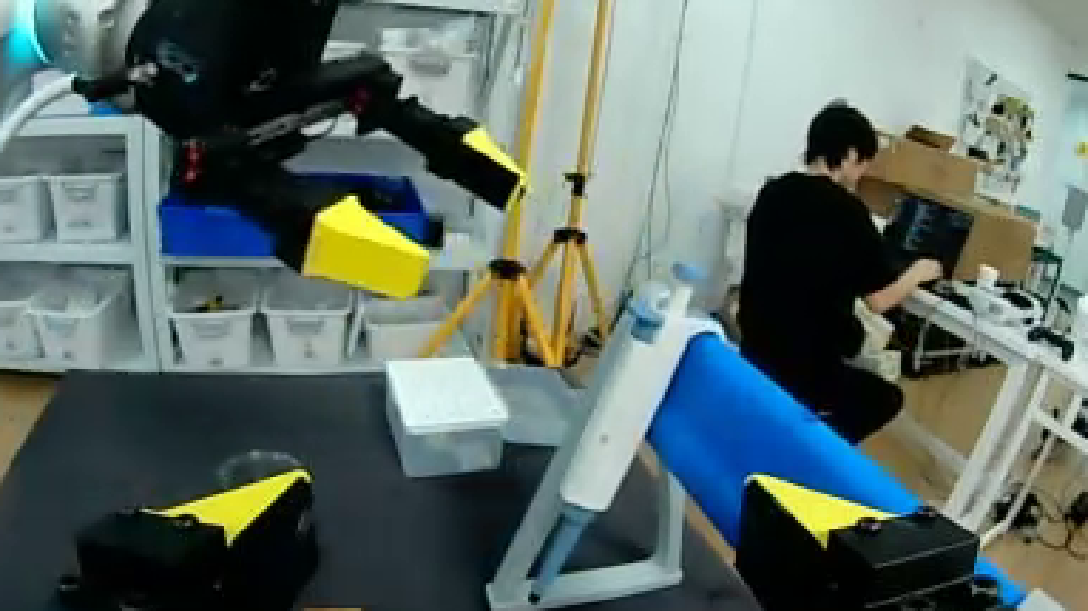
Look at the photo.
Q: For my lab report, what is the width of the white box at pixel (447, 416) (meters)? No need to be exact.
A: 0.11 meters
